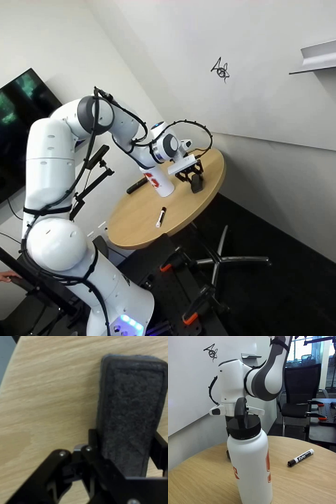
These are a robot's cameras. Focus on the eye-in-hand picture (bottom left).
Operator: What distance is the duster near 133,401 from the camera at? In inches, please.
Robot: About 5.4 inches
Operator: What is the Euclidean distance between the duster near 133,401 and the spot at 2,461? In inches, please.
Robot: About 5.8 inches
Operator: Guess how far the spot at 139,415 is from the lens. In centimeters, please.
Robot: About 14.0 centimeters
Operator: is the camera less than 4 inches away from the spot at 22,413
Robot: No
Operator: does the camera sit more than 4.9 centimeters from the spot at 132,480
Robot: Yes
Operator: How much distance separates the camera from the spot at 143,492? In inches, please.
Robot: About 3.3 inches
